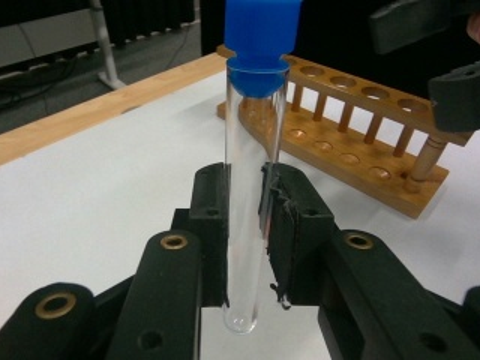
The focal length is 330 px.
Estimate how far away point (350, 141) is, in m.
0.337
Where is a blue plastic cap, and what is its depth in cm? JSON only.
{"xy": [261, 20], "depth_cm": 5.7}
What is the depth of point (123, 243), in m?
0.261
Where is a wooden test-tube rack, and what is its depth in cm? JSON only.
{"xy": [398, 176], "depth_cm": 29.6}
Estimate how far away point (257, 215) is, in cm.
8.3
